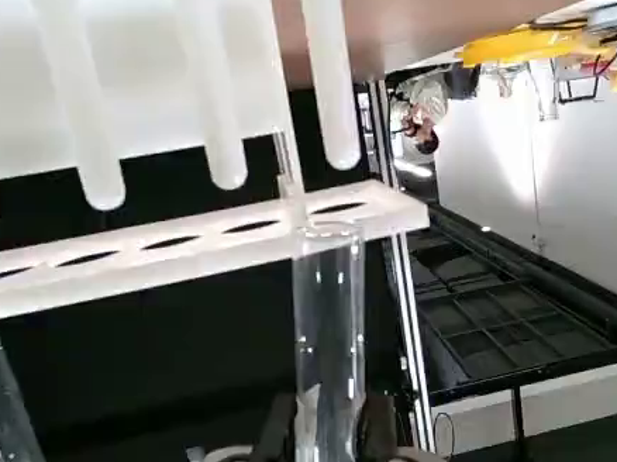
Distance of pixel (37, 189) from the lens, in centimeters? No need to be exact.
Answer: 135 cm
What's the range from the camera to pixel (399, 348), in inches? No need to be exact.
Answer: 58 in
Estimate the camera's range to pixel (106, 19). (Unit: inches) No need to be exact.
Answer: 6 in
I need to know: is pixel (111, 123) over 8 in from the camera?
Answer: no
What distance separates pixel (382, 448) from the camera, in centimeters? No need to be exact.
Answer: 12 cm
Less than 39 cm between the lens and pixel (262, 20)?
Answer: yes
